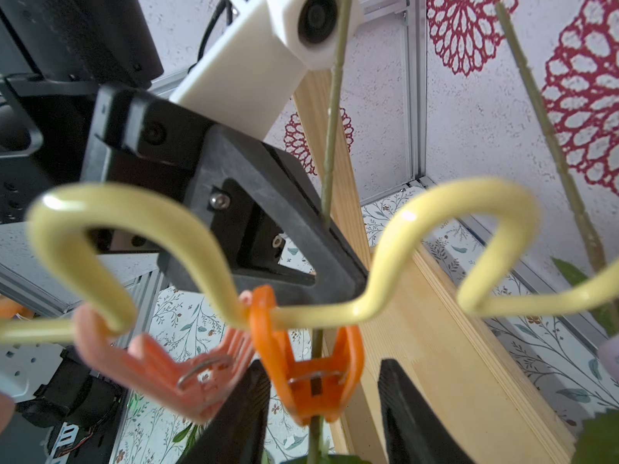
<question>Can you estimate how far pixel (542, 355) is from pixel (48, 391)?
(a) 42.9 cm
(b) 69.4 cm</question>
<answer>(b)</answer>
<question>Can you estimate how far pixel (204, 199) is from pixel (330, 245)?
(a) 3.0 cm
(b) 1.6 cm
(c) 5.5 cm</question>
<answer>(c)</answer>
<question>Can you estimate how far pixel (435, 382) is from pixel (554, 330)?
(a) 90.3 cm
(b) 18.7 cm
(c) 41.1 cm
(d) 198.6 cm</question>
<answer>(b)</answer>
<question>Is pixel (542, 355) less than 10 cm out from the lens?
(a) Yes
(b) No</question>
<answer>(b)</answer>
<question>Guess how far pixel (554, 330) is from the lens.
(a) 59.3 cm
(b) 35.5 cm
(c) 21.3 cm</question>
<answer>(b)</answer>
